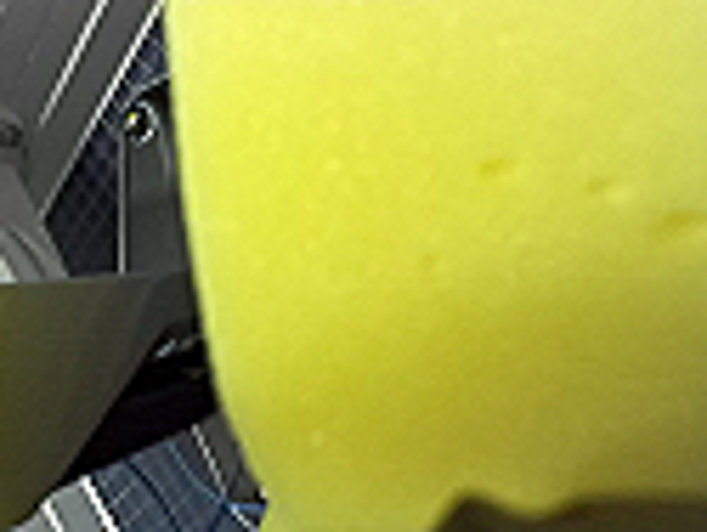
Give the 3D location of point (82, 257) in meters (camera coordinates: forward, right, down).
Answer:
(1.118, -0.641, -0.020)

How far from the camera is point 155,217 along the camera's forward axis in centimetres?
61.8

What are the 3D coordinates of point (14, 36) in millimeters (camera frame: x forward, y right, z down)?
(800, -580, -393)

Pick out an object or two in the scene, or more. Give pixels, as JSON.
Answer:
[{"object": "sponge", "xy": [477, 246]}, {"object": "dark tiled floor", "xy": [149, 495]}]

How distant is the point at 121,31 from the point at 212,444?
848 millimetres

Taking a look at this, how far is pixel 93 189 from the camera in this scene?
1.089 metres

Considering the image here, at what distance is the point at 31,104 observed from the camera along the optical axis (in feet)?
2.986

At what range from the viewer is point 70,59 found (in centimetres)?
91.1

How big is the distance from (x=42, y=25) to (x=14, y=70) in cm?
9.7

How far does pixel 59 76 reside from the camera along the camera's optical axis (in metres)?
0.916

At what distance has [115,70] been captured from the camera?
1012 mm

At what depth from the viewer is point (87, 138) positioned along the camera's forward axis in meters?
1.080

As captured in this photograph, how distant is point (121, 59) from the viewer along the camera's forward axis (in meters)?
1.005

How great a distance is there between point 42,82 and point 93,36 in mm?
130
